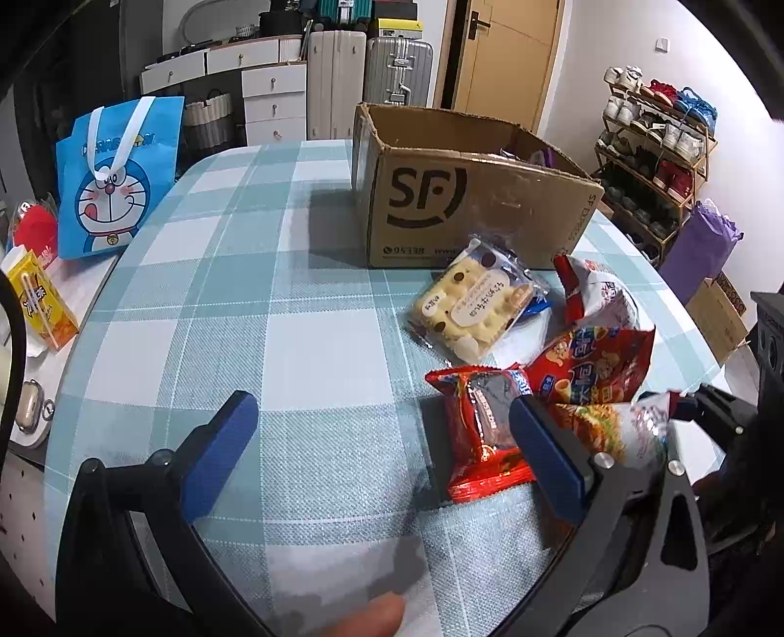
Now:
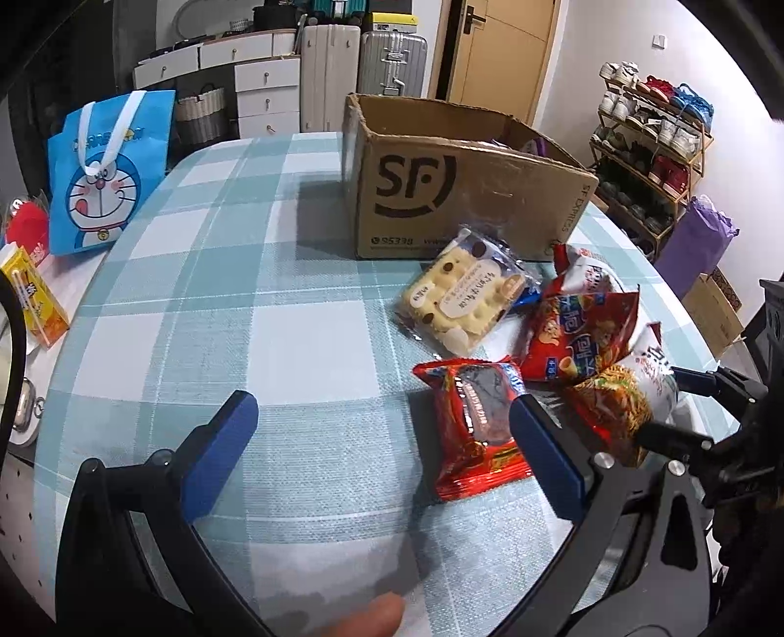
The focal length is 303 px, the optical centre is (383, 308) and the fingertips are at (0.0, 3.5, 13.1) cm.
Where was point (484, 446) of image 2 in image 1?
[494, 450]
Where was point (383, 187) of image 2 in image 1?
[396, 198]
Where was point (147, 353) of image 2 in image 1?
[161, 358]
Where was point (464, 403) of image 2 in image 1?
[475, 409]
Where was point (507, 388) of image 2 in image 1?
[516, 393]
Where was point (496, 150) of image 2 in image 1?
[505, 162]
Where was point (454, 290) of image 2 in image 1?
[465, 299]
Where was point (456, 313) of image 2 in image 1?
[466, 322]
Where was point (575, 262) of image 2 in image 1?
[586, 280]
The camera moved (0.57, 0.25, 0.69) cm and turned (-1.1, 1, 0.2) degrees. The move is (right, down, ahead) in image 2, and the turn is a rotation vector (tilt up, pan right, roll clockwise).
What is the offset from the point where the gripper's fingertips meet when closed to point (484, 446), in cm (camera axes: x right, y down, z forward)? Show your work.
Same point in image 1: (494, 450)
Lens distortion: too large to triangulate
Depth ≈ 15.1 cm
Right of the camera ≈ 5.7 cm
Down from the camera ≈ 7.8 cm
From the fingertips = (right, down, depth) - fingertips = (5.7, 7.8, 15.1) - (0.0, 3.5, 13.1) = (5.7, 4.3, 2.0) cm
Between the fingers? no
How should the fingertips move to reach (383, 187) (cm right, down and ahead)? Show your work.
Same point in image 1: (396, 198)
Lens distortion: small
With the camera's turn undone = (396, 198) rotated by (1.1, -1, -0.2) degrees = (390, 191)
Shift in x = 390 - 383 = 7 px, too small to triangulate
Depth ≈ 23.9 cm
Right of the camera ≈ 0.0 cm
Down from the camera ≈ -10.1 cm
From the fingertips = (right, down, depth) - fingertips = (0.0, -10.1, 23.9) - (0.0, 3.5, 13.1) = (0.0, -13.6, 10.8) cm
Between the fingers? no
